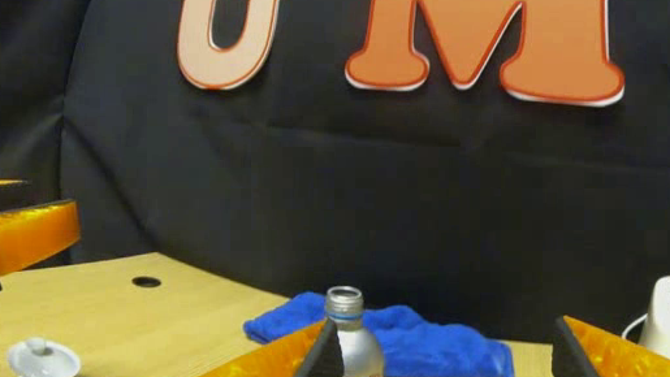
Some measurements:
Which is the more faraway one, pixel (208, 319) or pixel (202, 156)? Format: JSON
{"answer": "pixel (202, 156)"}

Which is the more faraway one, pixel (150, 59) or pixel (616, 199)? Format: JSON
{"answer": "pixel (150, 59)"}

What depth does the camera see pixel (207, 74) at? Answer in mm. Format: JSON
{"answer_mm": 684}

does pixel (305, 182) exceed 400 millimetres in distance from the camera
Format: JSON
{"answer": true}

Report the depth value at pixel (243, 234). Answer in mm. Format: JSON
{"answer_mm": 702}

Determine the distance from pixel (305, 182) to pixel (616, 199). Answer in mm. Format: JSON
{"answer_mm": 428}

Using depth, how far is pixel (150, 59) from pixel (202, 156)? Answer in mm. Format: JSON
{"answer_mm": 276}

